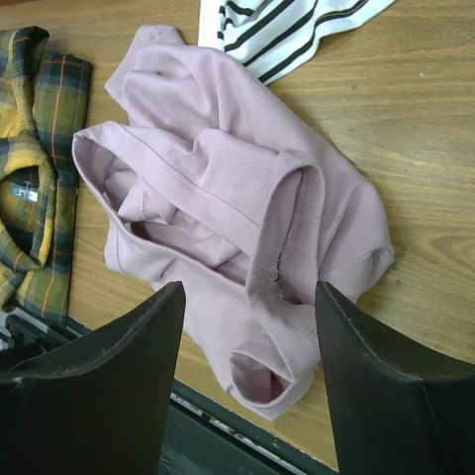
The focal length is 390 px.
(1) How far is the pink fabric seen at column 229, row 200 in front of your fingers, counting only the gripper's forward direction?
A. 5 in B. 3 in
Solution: A
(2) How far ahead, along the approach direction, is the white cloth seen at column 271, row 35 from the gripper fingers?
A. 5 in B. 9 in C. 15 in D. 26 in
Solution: B
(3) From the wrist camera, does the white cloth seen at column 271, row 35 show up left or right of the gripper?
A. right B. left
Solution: A
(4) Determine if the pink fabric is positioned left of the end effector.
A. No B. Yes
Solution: B
